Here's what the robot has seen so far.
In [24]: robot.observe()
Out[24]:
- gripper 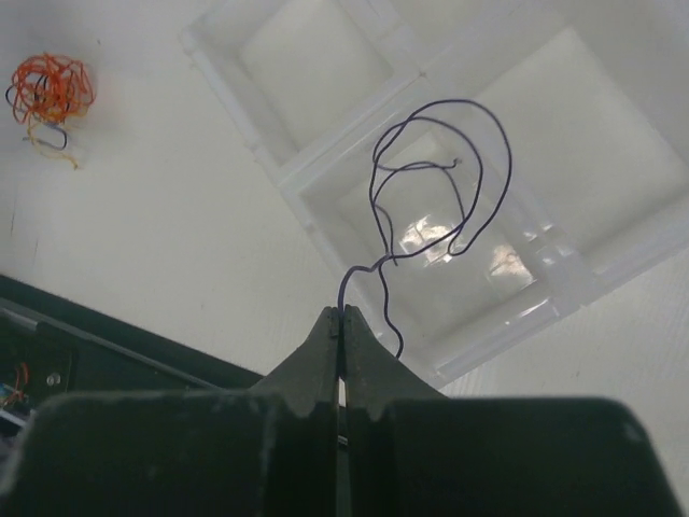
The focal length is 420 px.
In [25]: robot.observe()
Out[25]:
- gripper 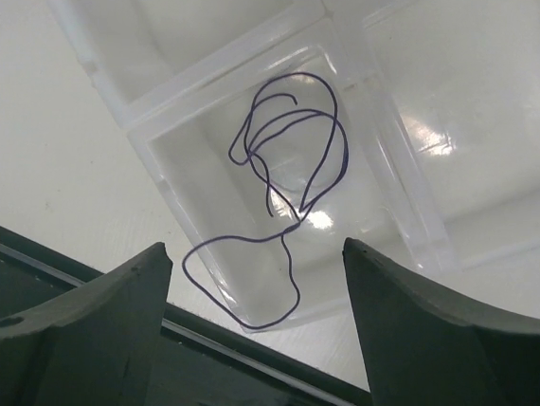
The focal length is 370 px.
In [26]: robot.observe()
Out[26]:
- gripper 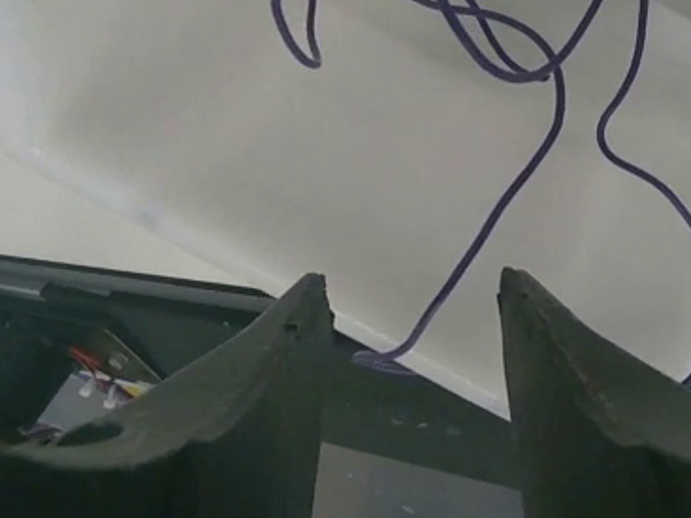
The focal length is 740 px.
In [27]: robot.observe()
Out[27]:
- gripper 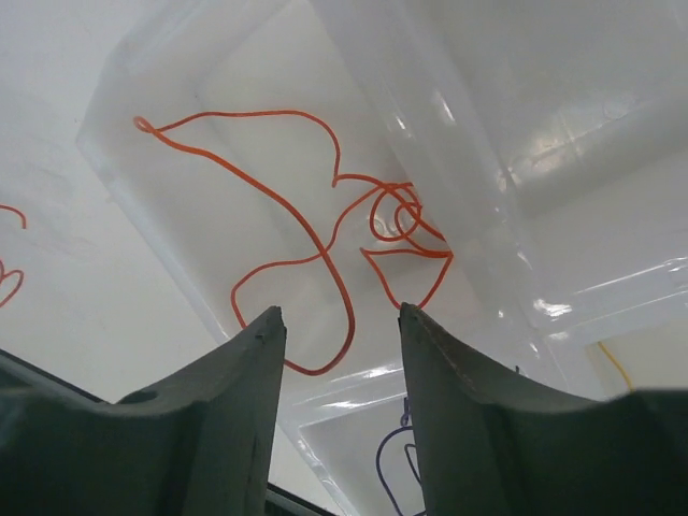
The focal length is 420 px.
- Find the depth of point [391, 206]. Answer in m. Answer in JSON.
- {"result_m": 0.216}
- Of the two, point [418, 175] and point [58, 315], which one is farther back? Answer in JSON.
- {"result": "point [58, 315]"}
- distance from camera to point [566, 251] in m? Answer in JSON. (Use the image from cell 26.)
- {"result_m": 0.180}
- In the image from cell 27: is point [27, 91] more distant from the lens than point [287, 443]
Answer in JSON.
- {"result": false}
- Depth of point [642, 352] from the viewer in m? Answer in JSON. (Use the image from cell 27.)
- {"result_m": 0.205}
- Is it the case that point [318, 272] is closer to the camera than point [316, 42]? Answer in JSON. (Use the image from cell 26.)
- {"result": true}
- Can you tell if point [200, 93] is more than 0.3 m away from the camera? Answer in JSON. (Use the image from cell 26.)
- {"result": false}
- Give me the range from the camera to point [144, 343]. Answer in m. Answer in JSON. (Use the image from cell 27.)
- {"result_m": 0.317}
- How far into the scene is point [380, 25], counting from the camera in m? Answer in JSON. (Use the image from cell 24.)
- {"result_m": 0.261}
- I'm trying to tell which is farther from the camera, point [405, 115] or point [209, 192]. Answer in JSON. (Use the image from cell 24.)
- {"result": "point [209, 192]"}
